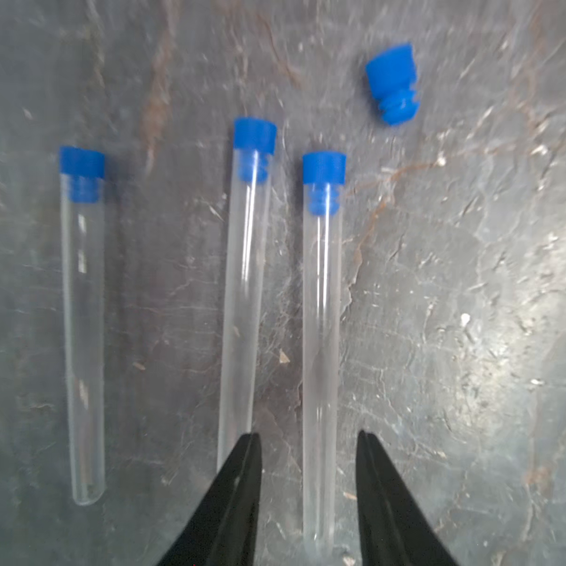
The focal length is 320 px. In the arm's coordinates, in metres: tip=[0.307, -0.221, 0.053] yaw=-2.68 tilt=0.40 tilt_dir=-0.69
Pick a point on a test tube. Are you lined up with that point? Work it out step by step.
Test tube: at (82, 163)
Going straight down, the gripper lands at: (323, 388)
Offset right in the picture ≈ -0.099 m
Offset up in the picture ≈ 0.088 m
Picture right, in the arm's axes = (cos(yaw), sin(yaw)) = (cos(-2.68), sin(-2.68)) = (-0.895, -0.445)
Picture up, in the arm's axes = (-sin(yaw), cos(yaw)) = (0.445, -0.895)
Move = offset right × picture right + offset up × picture up = -0.099 × (-0.895, -0.445) + 0.088 × (0.445, -0.895) = (0.128, -0.035) m
New position = tip + move = (0.307, -0.221) + (0.128, -0.035) = (0.435, -0.256) m
Distance to move = √(0.128² + (-0.035)²) = 0.133 m
Lined up (within 0.02 m)? 0.133 ≥ 0.02, so no
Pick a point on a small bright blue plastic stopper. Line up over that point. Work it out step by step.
Small bright blue plastic stopper: at (324, 163)
Going straight down, the gripper lands at: (323, 388)
Offset right in the picture ≈ 0.002 m
Offset up in the picture ≈ 0.085 m
Picture right, in the arm's axes = (cos(yaw), sin(yaw)) = (cos(-2.68), sin(-2.68)) = (-0.895, -0.445)
Picture up, in the arm's axes = (-sin(yaw), cos(yaw)) = (0.445, -0.895)
Move = offset right × picture right + offset up × picture up = 0.002 × (-0.895, -0.445) + 0.085 × (0.445, -0.895) = (0.036, -0.077) m
New position = tip + move = (0.307, -0.221) + (0.036, -0.077) = (0.343, -0.298) m
Distance to move = √(0.036² + (-0.077)²) = 0.085 m
Already lined up (within 0.02 m)? 0.085 ≥ 0.02, so no
